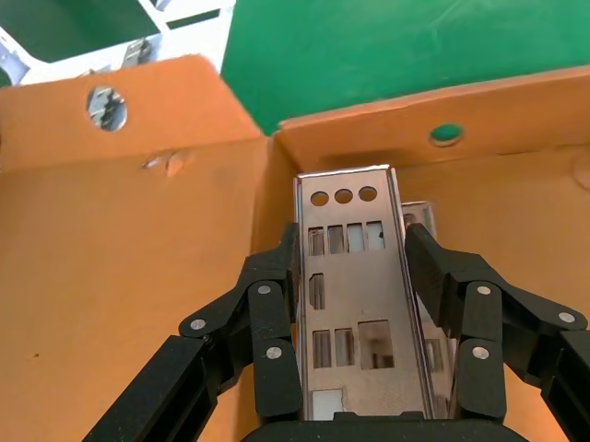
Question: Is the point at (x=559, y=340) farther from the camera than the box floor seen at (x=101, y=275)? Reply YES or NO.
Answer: NO

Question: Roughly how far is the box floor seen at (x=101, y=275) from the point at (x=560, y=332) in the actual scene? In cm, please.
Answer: 20.1 cm

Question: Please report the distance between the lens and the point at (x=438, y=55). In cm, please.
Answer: 30.8 cm

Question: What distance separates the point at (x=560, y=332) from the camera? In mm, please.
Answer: 95 mm

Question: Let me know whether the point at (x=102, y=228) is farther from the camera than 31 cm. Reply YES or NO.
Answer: NO

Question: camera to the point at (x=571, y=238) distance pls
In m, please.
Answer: 0.203 m

